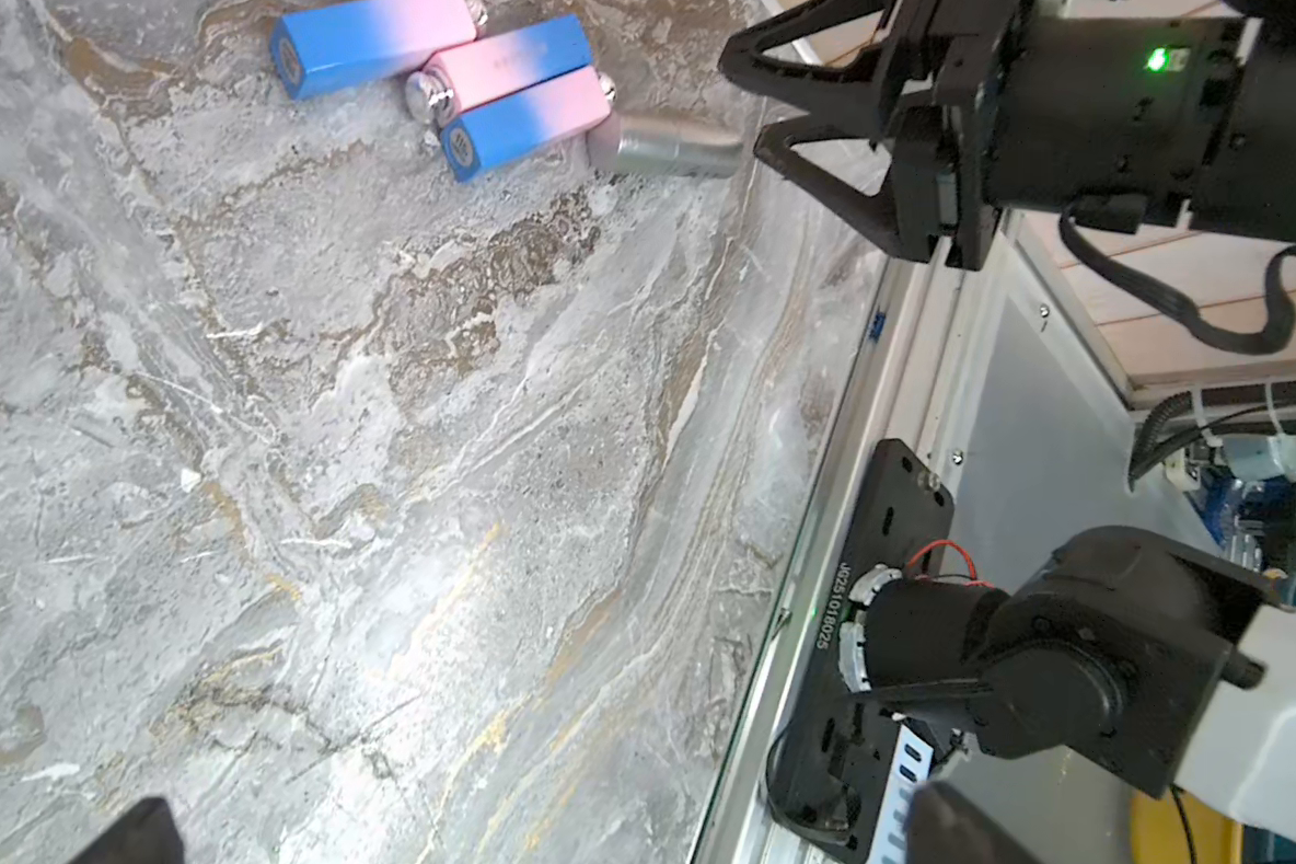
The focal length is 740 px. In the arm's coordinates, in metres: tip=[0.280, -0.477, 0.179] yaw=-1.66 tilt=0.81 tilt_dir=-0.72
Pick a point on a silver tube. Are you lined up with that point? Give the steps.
Silver tube: pixel (668, 145)
Spot straight below the gripper: (271, 647)
Gap right in the image ≈ 0.157 m
Gap up in the image ≈ 0.194 m
Image right, in the arm's axes = (cos(yaw), sin(yaw)) = (cos(-1.66), sin(-1.66)) = (-0.089, -0.996)
Image up, in the arm's axes = (-sin(yaw), cos(yaw)) = (0.996, -0.089)
Move = gap right * image right + gap up * image up = 0.157 * (-0.089, -0.996) + 0.194 * (0.996, -0.089) = (0.179, -0.174) m
New position = tip + move = (0.280, -0.477) + (0.179, -0.174) = (0.459, -0.651) m
Length of the move = sqrt(0.179^2 + (-0.174)^2) = 0.250 m
Lined up (within 0.02 m)? 0.250 >= 0.02, so no
